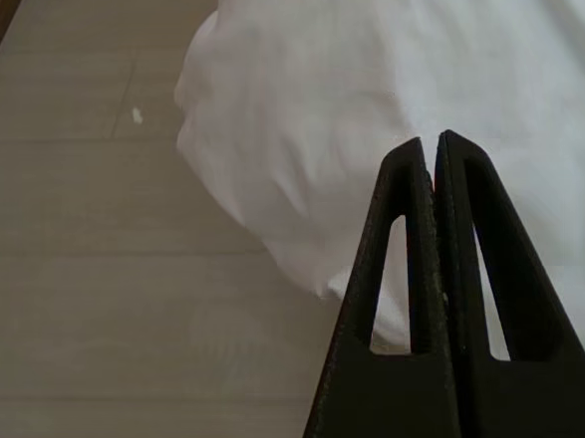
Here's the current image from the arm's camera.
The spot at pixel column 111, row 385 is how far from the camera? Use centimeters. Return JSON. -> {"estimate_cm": 85.7}
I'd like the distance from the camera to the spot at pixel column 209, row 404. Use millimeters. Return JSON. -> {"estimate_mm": 817}
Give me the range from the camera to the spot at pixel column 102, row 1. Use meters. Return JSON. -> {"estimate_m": 1.265}
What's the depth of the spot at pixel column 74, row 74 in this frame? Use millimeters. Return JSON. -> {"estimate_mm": 1168}
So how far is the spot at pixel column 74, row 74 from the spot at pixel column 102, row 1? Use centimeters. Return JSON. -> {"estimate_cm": 19.0}
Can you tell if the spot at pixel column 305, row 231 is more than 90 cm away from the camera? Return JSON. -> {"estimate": false}
